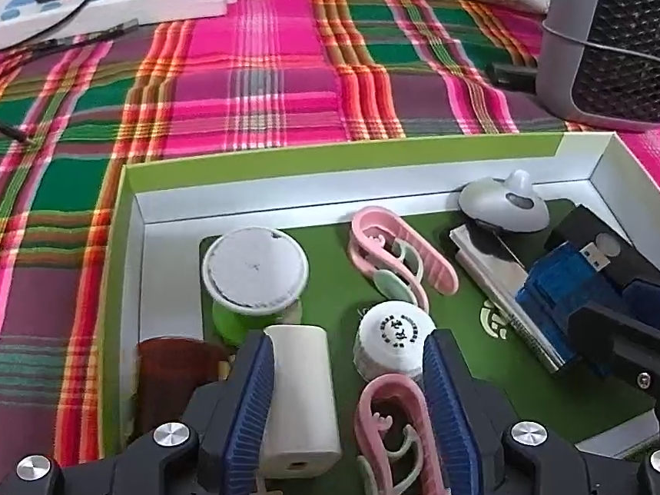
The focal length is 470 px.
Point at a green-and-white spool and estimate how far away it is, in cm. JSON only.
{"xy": [253, 276], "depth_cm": 14.6}
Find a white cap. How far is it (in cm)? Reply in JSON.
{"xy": [393, 337], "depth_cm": 15.1}
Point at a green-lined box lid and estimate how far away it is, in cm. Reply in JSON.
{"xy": [131, 222], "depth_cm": 17.3}
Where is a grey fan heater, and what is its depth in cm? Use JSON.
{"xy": [626, 28], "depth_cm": 22.3}
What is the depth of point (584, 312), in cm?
13.9
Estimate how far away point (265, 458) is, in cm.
11.1
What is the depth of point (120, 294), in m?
0.148
